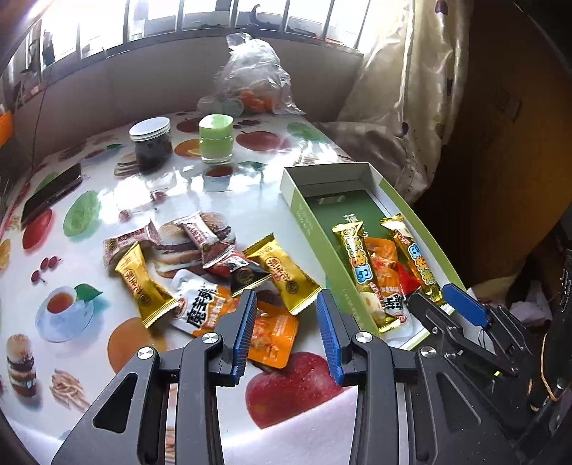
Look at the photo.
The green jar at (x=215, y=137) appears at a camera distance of 28.1cm.
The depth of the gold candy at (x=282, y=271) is 19.7cm.
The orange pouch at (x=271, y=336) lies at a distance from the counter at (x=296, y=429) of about 8.5cm.
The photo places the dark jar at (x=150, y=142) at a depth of 26.8cm.
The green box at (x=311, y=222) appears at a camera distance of 22.8cm.
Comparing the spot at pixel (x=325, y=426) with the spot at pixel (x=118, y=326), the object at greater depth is the spot at pixel (x=118, y=326).
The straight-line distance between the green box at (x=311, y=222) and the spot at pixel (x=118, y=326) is 22.1cm.
